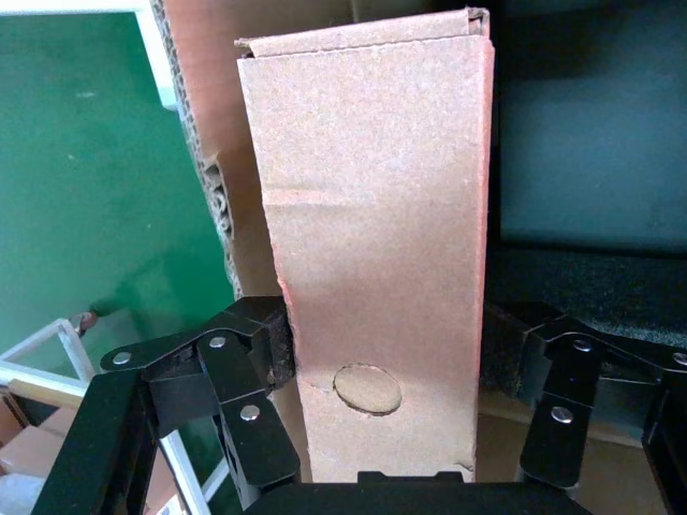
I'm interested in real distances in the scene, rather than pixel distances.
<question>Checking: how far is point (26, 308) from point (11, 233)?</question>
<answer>approx 35.7cm</answer>
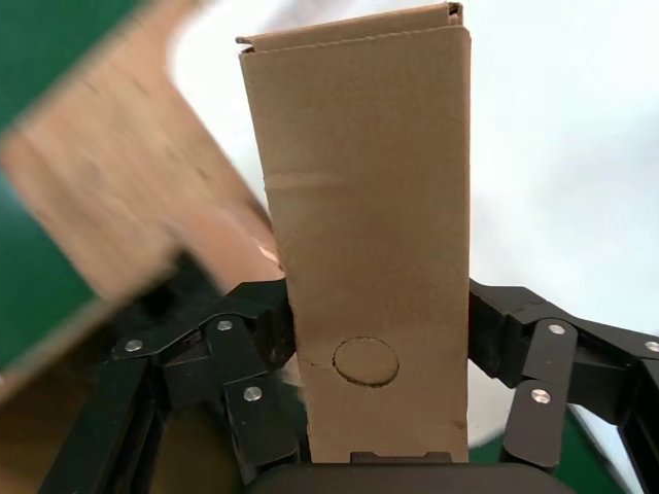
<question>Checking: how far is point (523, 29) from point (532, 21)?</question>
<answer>approx 1.1cm</answer>
